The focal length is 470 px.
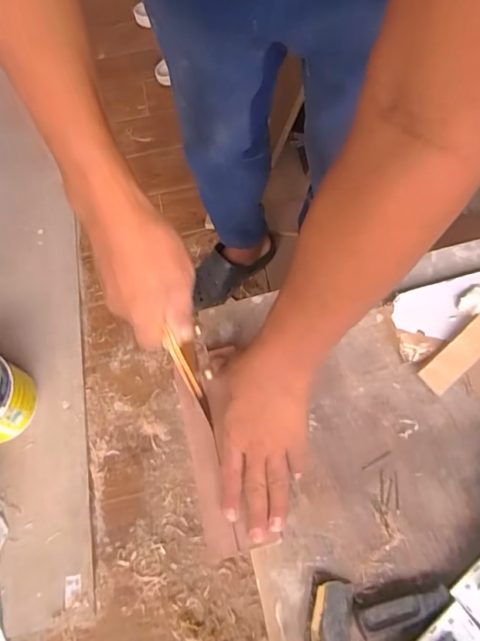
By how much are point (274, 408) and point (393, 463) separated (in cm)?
17.0

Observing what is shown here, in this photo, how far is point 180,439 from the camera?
1030mm

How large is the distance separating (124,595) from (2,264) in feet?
2.759

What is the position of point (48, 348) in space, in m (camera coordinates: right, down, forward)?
(-0.444, 0.061, 1.111)

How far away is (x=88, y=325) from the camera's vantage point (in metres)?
1.130

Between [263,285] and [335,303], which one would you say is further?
[263,285]

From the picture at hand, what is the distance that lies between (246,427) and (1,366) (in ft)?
2.144

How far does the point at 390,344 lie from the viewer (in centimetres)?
56.0

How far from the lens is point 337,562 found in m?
0.486

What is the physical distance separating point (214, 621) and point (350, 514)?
535 millimetres

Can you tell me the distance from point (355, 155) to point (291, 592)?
0.424 meters

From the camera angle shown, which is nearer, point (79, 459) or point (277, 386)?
point (277, 386)

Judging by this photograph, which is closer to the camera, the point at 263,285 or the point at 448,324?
the point at 448,324

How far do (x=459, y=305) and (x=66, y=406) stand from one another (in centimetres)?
83.2

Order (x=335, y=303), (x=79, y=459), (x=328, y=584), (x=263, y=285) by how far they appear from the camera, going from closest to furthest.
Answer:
1. (x=335, y=303)
2. (x=328, y=584)
3. (x=79, y=459)
4. (x=263, y=285)

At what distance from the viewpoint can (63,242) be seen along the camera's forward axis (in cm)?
120.9

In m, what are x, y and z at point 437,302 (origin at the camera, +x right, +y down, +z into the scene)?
(0.236, -0.023, 0.554)

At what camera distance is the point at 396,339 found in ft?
1.836

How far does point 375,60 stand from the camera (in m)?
0.213

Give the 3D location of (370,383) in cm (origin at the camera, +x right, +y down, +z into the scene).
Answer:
(15.1, 7.1, 54.5)

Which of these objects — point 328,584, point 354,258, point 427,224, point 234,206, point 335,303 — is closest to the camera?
point 427,224

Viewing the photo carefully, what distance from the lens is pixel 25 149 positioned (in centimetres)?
143.1

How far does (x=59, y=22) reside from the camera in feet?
0.998
